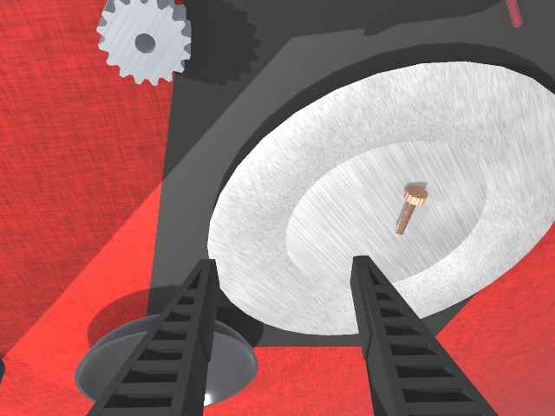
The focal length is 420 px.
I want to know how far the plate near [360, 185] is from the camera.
The depth is 27 centimeters.
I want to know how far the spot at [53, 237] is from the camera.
The depth is 27 centimeters.
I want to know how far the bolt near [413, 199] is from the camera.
The depth is 27 centimeters.
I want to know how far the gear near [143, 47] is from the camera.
The depth is 18 centimeters.
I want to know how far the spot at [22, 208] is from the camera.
The depth is 25 centimeters.
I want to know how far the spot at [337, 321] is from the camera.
The depth is 37 centimeters.
